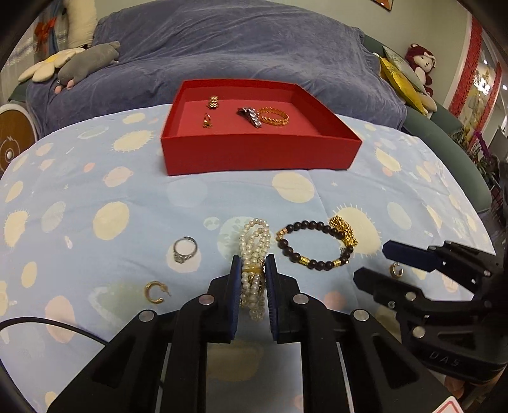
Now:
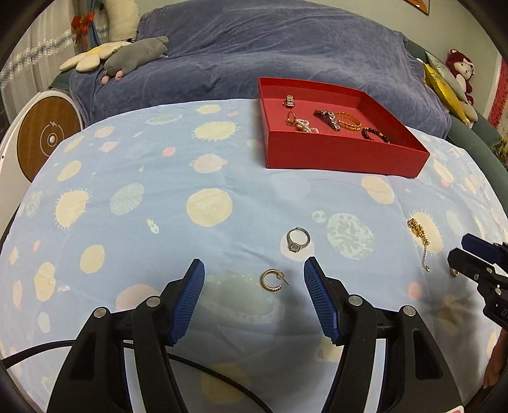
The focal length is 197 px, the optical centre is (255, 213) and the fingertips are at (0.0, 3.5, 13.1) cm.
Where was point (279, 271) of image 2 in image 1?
[162, 283]
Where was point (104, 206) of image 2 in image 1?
[37, 224]
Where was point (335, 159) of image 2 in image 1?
[243, 158]
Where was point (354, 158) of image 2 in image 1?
[267, 154]
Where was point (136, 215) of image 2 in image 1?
[57, 232]
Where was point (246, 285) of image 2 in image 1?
[132, 296]
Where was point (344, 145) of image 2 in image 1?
[252, 143]
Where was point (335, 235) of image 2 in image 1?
[226, 242]
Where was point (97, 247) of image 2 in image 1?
[32, 264]
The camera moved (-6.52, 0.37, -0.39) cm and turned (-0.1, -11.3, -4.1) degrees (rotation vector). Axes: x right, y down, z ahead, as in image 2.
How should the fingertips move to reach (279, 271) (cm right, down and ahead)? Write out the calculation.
Match in image 1: (162, 283)
Lens distortion: too large to triangulate
Depth ≈ 14.6 cm
Right of the camera ≈ 1.9 cm
Down from the camera ≈ 4.4 cm
Offset = (right, down, depth) - fingertips = (1.9, 4.4, 14.6) - (0.0, 3.5, 13.1) = (1.9, 0.9, 1.5) cm
Would the fingertips close on that exact spot? maybe
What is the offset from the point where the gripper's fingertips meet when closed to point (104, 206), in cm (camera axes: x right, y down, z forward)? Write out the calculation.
Match in image 1: (37, 224)
Lens distortion: too large to triangulate
Depth ≈ 17.9 cm
Right of the camera ≈ -17.5 cm
Down from the camera ≈ -0.9 cm
Offset = (right, down, depth) - fingertips = (-17.5, -0.9, 17.9) - (0.0, 3.5, 13.1) = (-17.5, -4.4, 4.8) cm
Would the fingertips close on that exact spot? no
